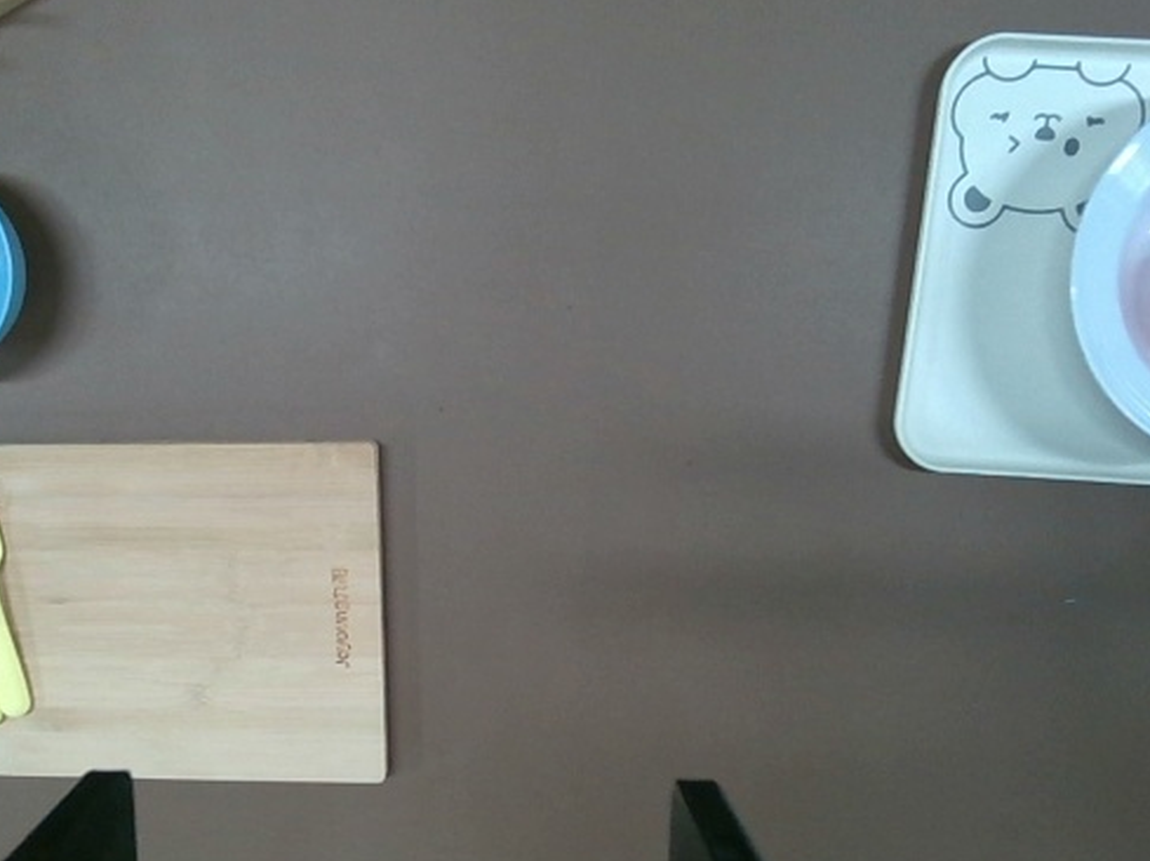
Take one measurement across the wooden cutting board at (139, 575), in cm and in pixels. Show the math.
Actual size ≈ 23.5 cm
Edge pixels: (138, 444), (141, 774)
Size in the image = sqrt((141 - 138)^2 + (774 - 444)^2) = 330 px
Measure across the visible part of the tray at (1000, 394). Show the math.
Actual size ≈ 26.9 cm
Edge pixels: (1048, 477), (1071, 38)
Size in the image = sqrt((1071 - 1048)^2 + (477 - 38)^2) = 440 px
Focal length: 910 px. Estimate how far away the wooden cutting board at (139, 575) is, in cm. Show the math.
Depth = focal length * actual size / size in the image = 910 * 23.5 / 330 = 64.8 cm
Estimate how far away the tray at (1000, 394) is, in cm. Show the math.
Depth = focal length * actual size / size in the image = 910 * 26.9 / 440 = 55.6 cm
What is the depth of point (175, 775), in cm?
64.2
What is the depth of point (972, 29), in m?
0.550
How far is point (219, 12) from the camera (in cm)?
56.6
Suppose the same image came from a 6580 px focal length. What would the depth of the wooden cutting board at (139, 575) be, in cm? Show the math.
Depth = focal length * actual size / size in the image = 6580 * 23.5 / 330 = 468.6 cm
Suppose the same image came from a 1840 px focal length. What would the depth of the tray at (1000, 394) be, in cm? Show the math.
Depth = focal length * actual size / size in the image = 1840 * 26.9 / 440 = 112.5 cm
